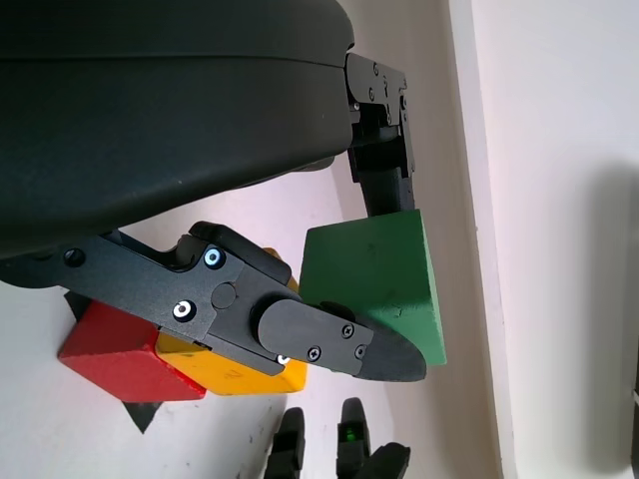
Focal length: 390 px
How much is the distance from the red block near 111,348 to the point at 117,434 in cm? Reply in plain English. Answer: Best guess: 5 centimetres.
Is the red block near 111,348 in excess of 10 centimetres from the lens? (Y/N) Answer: Y
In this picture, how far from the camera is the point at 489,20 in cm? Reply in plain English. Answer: Its depth is about 47 centimetres.
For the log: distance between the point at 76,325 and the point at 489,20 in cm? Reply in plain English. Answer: About 53 centimetres, straight-line.
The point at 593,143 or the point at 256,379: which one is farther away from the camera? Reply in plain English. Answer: That would be the point at 593,143.
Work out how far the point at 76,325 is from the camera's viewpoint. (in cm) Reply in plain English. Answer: Around 17 centimetres.
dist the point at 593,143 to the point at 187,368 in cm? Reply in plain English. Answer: Around 56 centimetres.
